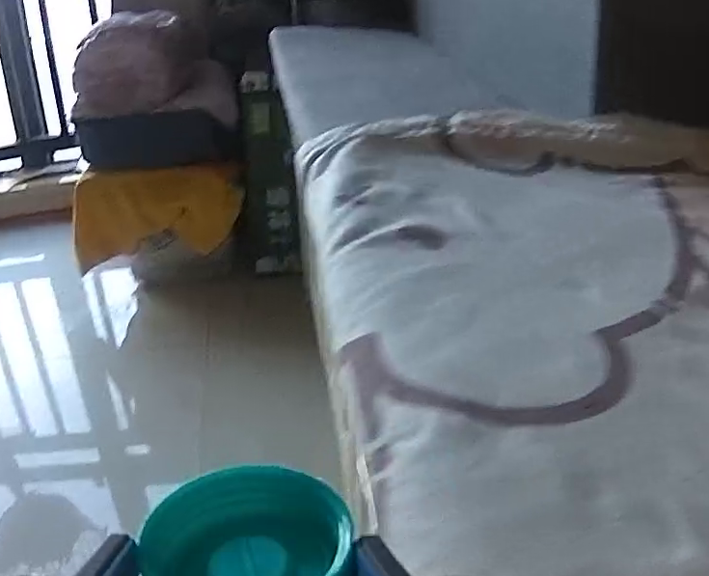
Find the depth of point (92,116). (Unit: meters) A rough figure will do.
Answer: 1.35 m
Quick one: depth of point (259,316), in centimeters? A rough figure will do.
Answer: 145 cm
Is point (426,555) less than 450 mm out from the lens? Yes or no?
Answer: yes
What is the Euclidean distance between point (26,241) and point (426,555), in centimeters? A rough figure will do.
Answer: 188 cm
